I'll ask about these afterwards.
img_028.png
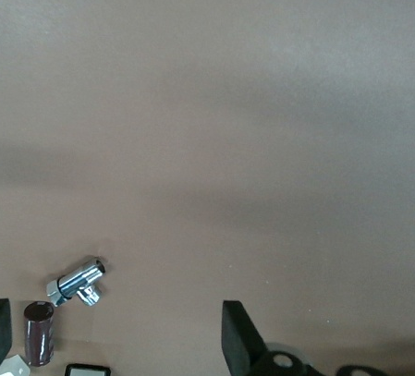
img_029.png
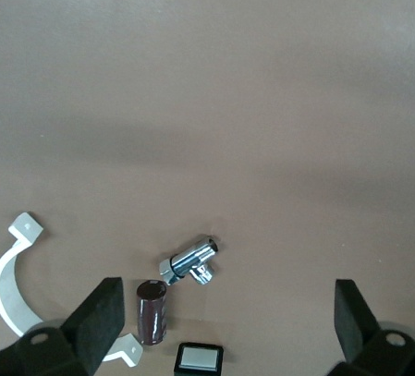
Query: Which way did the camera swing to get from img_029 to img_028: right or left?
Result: right
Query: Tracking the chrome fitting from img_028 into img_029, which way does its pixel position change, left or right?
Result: right
